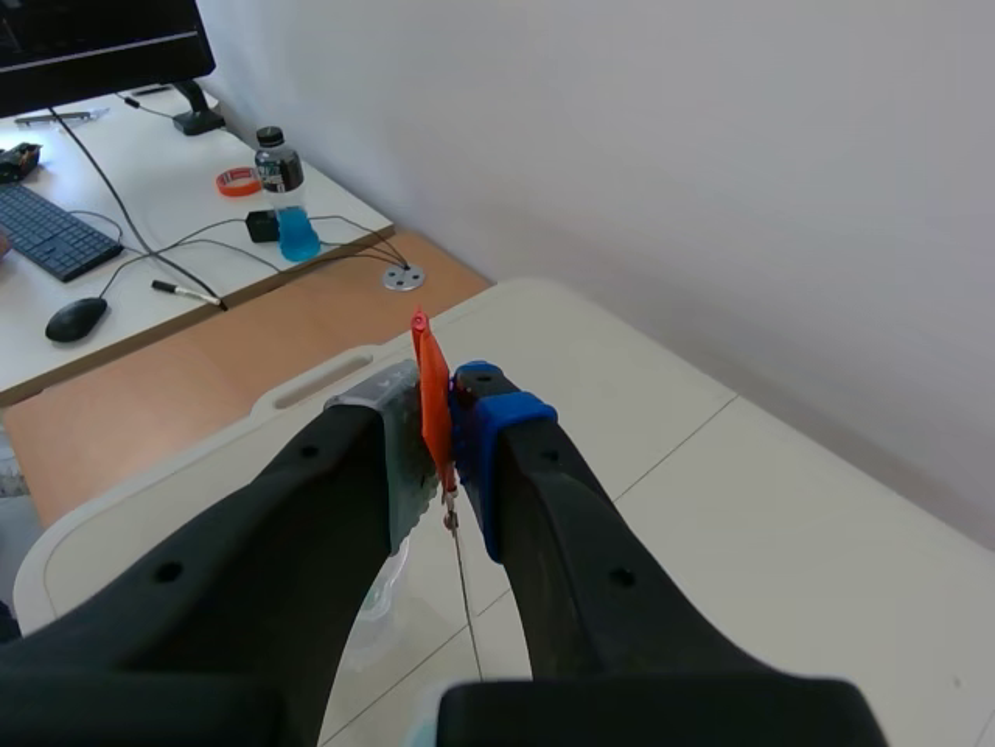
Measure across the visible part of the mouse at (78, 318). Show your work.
Real span ≈ 9.4 cm
Endpoints: (52, 338), (103, 300)
Apparent span = √((103 - 52)² + (338 - 300)²) = 64 px
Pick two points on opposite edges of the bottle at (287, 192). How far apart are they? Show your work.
Real span ≈ 22.9 cm
Endpoints: (267, 126), (307, 259)
Apparent span = √((307 - 267)² + (259 - 126)²) = 139 px
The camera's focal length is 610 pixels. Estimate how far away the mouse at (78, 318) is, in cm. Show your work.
Distance from the camera = focal length · real span / apparent span = 610 · 9.4 / 64 = 89.6 cm
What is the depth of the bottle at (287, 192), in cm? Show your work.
Distance from the camera = focal length · real span / apparent span = 610 · 22.9 / 139 = 100.5 cm
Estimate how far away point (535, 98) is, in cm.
75.9
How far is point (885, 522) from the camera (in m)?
0.469
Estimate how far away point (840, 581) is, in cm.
43.6
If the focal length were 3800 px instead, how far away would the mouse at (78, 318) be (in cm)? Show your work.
Distance from the camera = focal length · real span / apparent span = 3800 · 9.4 / 64 = 558.1 cm
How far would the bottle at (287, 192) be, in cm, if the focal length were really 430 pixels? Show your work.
Distance from the camera = focal length · real span / apparent span = 430 · 22.9 / 139 = 70.8 cm
